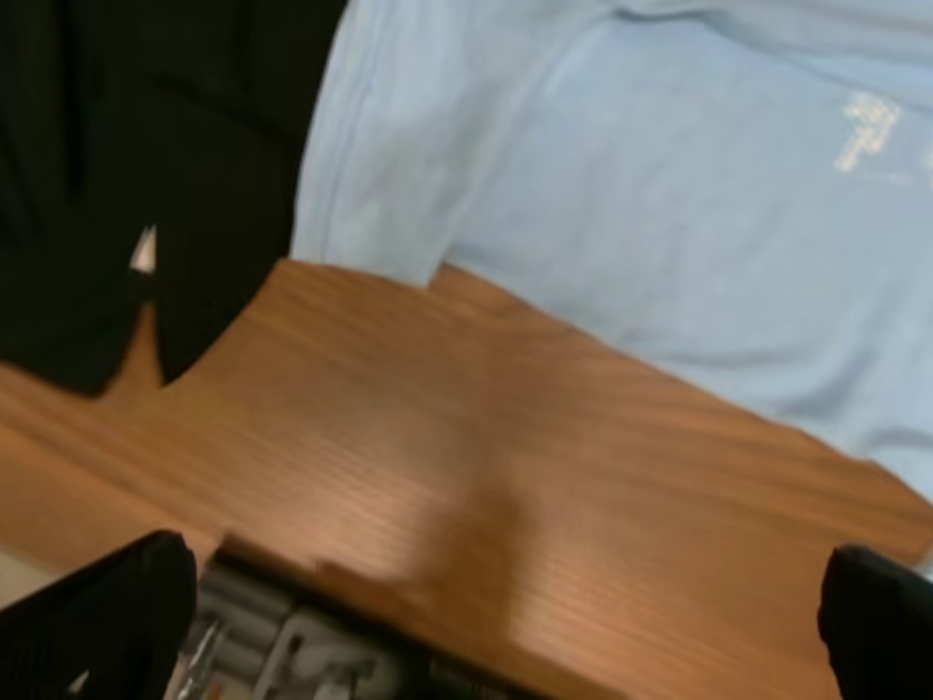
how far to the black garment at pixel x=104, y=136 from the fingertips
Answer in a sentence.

The gap between the jaw tips and the black garment at pixel x=104, y=136 is about 318 mm.

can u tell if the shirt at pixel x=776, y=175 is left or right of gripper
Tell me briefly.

The shirt at pixel x=776, y=175 lies to the gripper's right.

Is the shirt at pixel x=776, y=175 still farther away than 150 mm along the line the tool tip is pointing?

Yes.

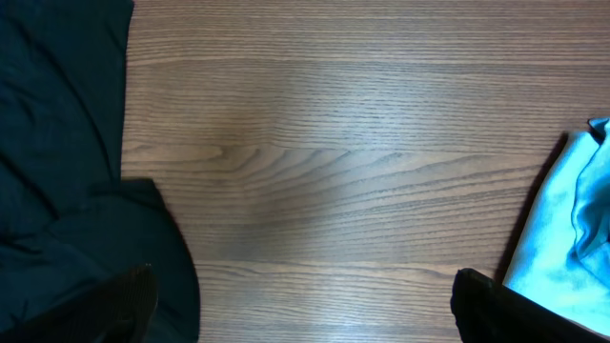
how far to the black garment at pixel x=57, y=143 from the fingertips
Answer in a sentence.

The gap between the jaw tips and the black garment at pixel x=57, y=143 is about 335 mm.

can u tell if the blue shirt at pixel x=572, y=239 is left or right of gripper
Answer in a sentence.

The blue shirt at pixel x=572, y=239 lies to the gripper's right.

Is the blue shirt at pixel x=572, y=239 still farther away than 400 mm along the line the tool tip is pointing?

No.

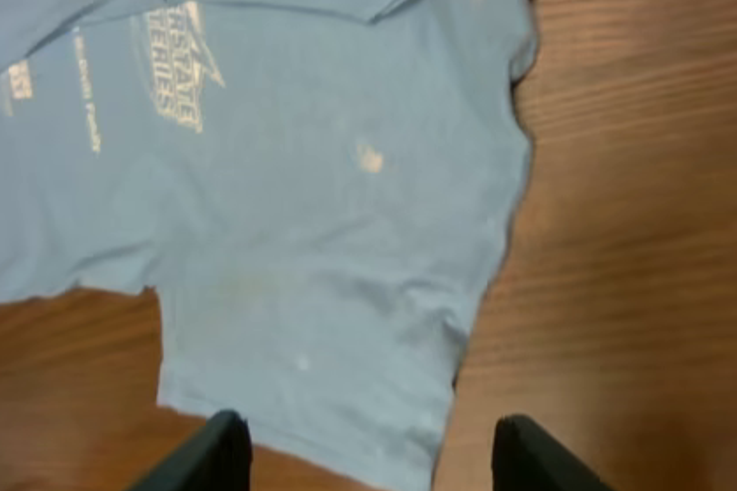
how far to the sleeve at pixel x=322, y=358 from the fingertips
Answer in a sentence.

The gap between the jaw tips and the sleeve at pixel x=322, y=358 is about 280 mm.

